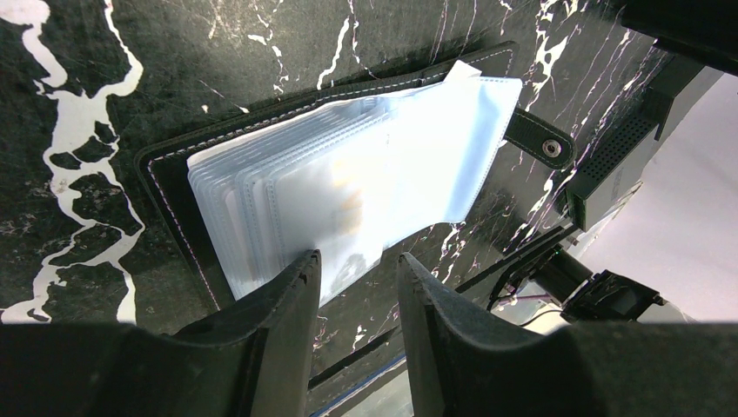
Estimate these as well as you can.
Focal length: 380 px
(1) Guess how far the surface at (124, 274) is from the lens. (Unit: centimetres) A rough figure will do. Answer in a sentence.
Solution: The depth is 13 centimeters.
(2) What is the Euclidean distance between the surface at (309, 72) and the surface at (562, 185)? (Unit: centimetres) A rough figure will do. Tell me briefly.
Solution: Close to 35 centimeters.
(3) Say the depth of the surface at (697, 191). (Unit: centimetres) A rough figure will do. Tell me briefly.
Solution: Approximately 60 centimeters.
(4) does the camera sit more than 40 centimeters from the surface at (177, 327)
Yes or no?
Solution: no
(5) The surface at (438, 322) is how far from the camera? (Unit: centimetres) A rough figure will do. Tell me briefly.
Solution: Estimated at 8 centimeters.
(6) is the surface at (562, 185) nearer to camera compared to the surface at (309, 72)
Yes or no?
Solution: no
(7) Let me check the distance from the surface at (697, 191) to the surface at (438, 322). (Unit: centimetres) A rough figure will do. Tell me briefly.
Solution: Approximately 75 centimeters.
